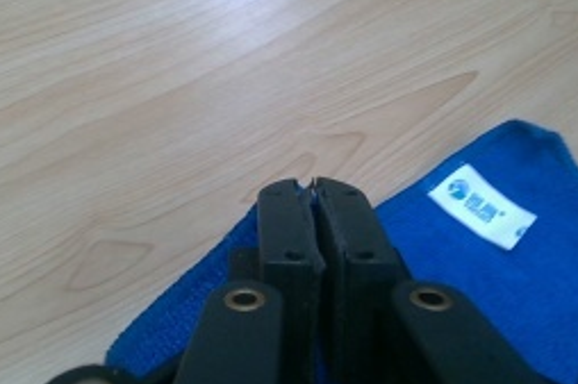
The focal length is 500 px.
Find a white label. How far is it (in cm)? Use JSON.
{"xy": [467, 198], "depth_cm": 18.9}
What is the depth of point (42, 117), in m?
0.204
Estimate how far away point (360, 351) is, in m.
0.080
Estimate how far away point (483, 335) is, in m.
0.064
